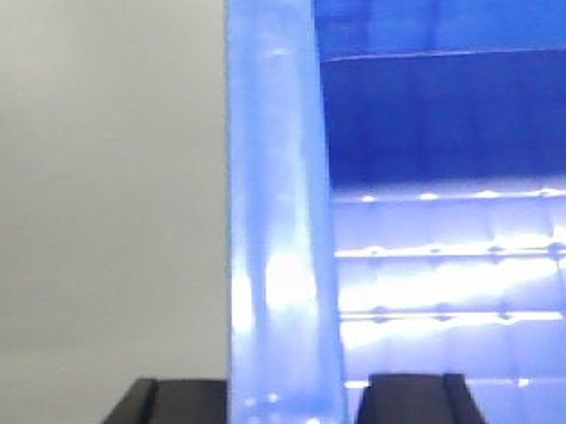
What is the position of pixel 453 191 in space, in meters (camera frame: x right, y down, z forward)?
(0.060, -0.007, 0.315)

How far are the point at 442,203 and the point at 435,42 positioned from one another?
2.61 inches

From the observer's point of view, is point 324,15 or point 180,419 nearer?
point 180,419

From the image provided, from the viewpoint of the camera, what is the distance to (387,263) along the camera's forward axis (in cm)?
30.5

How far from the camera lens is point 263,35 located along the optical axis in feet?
0.401

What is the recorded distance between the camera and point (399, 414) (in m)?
0.103

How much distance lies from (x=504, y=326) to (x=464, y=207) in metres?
0.050

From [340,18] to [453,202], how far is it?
0.255ft

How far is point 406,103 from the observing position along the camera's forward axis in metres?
0.366

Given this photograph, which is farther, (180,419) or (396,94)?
(396,94)

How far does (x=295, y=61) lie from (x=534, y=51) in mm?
231

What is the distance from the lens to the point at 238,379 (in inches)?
4.03

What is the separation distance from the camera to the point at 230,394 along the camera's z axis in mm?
106

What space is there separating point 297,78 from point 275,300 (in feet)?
0.110

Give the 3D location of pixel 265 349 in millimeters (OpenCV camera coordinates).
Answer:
(-2, 15, 99)

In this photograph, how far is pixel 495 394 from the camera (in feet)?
0.859

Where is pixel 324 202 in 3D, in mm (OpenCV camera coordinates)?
(5, -1, 112)

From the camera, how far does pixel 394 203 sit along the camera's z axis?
326 millimetres

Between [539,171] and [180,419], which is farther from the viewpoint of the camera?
[539,171]

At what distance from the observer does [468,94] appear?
1.122ft

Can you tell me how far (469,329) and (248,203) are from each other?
177mm
